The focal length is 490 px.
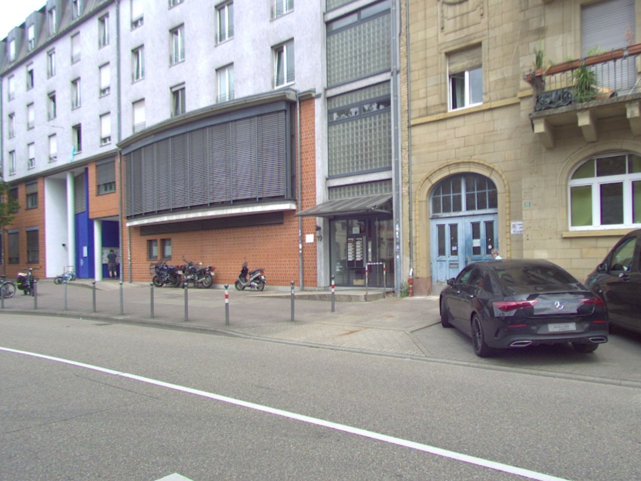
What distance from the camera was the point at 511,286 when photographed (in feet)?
22.7

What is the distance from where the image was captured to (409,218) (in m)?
15.7

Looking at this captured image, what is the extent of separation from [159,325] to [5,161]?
115 ft

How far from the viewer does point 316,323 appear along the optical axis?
10697 millimetres

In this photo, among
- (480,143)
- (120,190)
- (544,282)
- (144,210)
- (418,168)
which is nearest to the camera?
(544,282)

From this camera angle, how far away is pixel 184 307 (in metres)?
14.6

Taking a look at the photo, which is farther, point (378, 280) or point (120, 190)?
point (120, 190)

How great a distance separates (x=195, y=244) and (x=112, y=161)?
945 centimetres

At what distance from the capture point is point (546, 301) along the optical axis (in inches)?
256

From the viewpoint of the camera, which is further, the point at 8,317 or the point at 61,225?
the point at 61,225

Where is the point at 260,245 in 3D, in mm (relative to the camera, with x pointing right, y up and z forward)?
(-2409, -203, 20355)

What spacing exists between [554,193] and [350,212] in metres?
7.18

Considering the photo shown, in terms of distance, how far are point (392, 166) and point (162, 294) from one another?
9687 mm

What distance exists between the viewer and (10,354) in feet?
27.5

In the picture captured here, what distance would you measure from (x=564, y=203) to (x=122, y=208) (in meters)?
23.2

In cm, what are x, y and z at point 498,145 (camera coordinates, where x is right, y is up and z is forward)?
(505, 262, 1373)

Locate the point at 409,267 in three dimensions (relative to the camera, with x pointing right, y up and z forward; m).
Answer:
(2.88, -0.83, 15.70)

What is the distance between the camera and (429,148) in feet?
50.0

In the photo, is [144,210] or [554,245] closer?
[554,245]

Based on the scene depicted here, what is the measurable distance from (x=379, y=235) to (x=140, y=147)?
13.4m

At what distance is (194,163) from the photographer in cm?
2178

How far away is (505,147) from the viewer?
1362cm

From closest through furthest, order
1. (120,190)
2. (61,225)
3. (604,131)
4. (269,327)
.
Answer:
(269,327) < (604,131) < (120,190) < (61,225)
